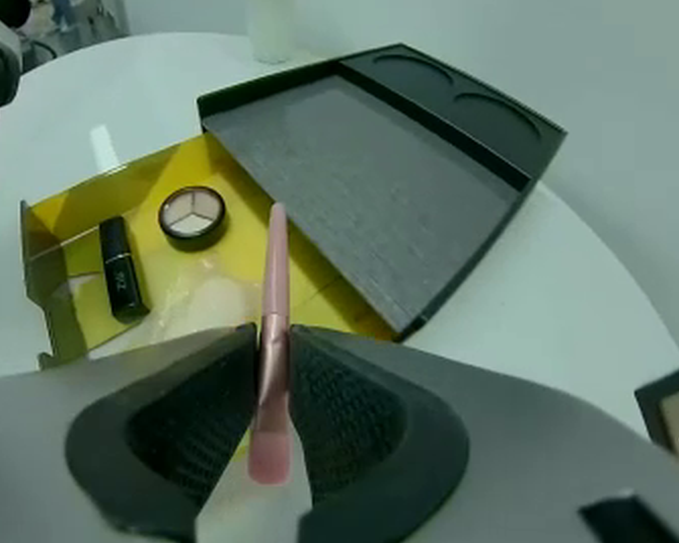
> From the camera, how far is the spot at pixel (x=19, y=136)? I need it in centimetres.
21.6cm.
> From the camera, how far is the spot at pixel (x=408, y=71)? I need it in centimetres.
25.3cm.
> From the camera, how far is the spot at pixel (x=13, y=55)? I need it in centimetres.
5.2cm.
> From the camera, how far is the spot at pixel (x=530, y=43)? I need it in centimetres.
25.1cm.
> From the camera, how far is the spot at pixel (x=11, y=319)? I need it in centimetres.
14.8cm.
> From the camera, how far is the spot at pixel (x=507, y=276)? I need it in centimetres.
25.0cm.
